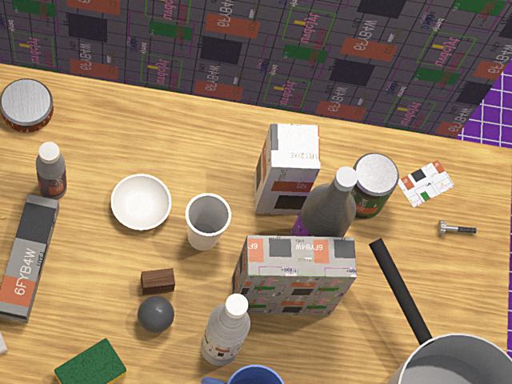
> Do you think the bottle @ <226, 330> or the card @ <426, 183> is closer to the camera?
(a) the card
(b) the bottle
b
> The can @ <26, 105>: less than 14 ft from camera?
(a) Yes
(b) No
a
> What's the camera depth reading for the spot at pixel <475, 360>?
(a) 11 ft
(b) 6 ft
b
> The bowl @ <141, 202>: more than 4 ft from the lens or not?
(a) Yes
(b) No
a
> How far away from the viewer does the spot at pixel <401, 58> sit?
(a) 2 ft
(b) 7 ft
(c) 1 ft
(d) 4 ft
b
> Depth estimate for the spot at pixel <274, 298>, please.
(a) 11 ft
(b) 5 ft
b
